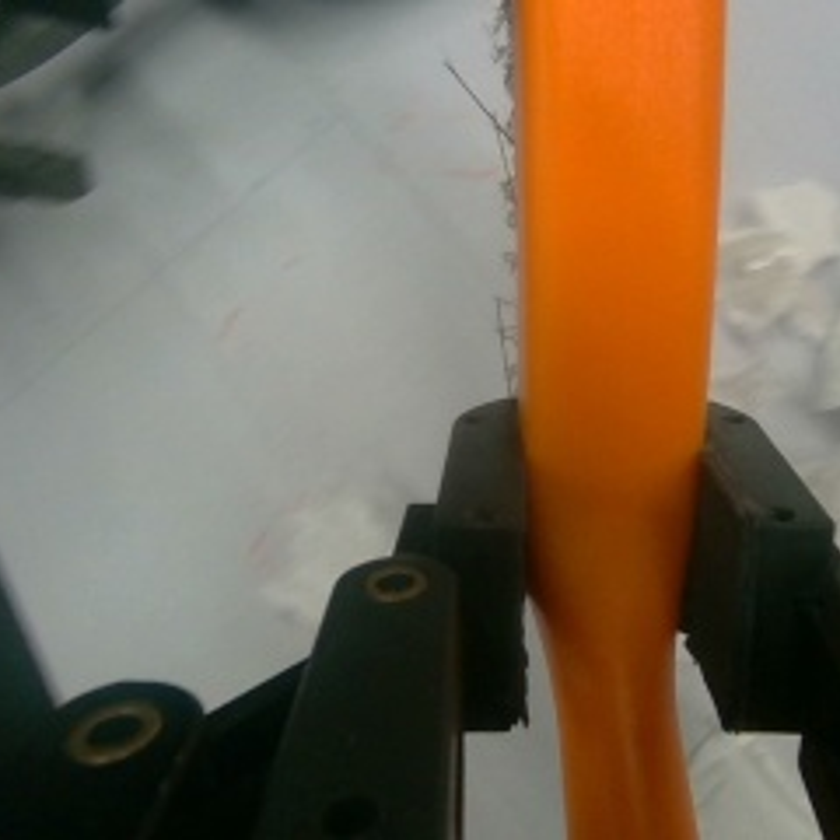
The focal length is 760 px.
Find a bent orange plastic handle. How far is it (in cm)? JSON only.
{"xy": [617, 57], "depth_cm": 7.8}
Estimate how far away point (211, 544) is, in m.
0.249
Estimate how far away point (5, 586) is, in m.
0.270
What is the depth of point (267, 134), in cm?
28.9
